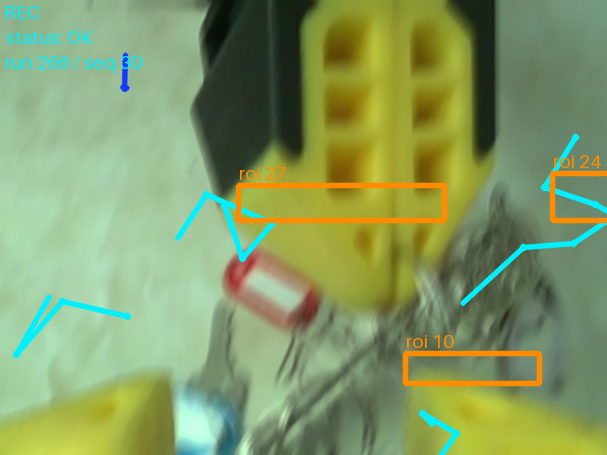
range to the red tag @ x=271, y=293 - 29.4 centimetres
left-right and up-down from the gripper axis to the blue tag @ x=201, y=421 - Left: 3.3 centimetres / down: 13.2 centimetres
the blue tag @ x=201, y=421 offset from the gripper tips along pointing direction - 11.9 centimetres
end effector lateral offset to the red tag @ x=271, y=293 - Left: 0.7 centimetres
